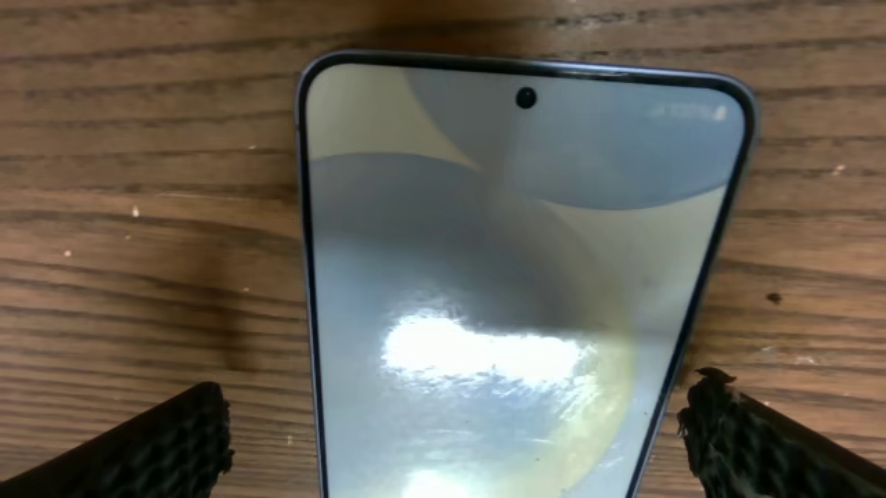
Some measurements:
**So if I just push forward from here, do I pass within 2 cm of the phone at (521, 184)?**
no

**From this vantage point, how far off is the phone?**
8 cm.

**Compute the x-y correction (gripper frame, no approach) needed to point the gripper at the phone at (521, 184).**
1 cm right, 5 cm up.

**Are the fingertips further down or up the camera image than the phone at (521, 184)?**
Down.

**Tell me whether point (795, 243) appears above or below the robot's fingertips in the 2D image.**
Above.

